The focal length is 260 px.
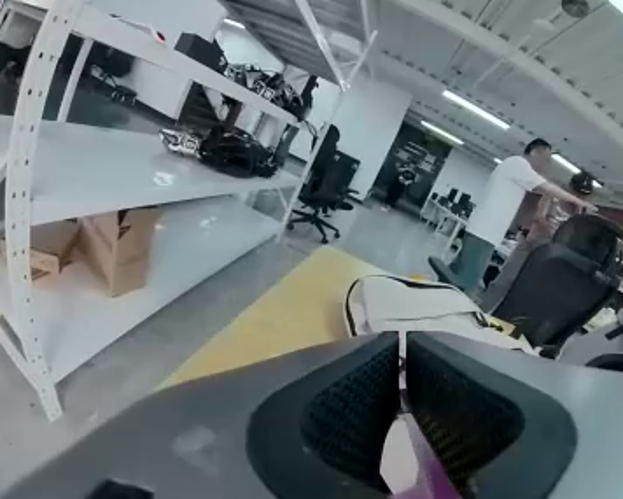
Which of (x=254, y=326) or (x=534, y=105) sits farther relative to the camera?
(x=534, y=105)

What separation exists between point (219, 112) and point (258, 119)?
3288 mm

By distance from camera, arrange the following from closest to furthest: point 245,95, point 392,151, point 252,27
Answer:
point 245,95, point 252,27, point 392,151

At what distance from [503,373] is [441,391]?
27mm

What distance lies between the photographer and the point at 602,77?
47.57 inches

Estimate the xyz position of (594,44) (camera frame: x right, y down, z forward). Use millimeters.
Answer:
(2321, -1757, 980)

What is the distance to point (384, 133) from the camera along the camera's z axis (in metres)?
5.046

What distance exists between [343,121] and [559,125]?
414.9cm

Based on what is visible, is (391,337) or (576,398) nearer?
(576,398)

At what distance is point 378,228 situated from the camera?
14.167ft

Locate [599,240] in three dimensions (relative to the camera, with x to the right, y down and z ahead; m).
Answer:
(0.858, 0.013, 0.505)

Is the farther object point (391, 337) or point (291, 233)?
point (291, 233)

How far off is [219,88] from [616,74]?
3.261 metres

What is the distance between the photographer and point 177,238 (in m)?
1.528

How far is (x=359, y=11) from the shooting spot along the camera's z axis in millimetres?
1282

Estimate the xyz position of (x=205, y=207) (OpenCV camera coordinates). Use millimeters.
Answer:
(-804, -295, 2038)

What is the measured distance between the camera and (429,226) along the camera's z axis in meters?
4.757

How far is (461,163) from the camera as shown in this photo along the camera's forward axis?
4.237m

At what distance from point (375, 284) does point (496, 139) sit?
5037 mm

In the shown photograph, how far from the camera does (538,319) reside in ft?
2.347

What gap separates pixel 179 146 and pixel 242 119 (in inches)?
152.72

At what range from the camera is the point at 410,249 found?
3.894 m

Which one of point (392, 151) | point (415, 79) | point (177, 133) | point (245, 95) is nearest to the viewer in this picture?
point (245, 95)
